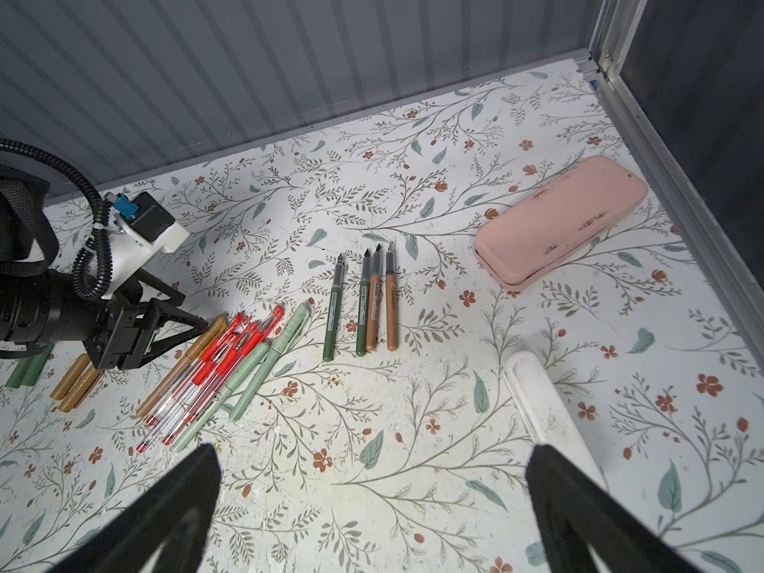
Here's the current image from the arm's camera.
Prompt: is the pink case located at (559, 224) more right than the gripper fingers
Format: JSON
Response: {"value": true}

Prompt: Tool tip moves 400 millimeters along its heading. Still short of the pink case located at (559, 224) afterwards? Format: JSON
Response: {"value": false}

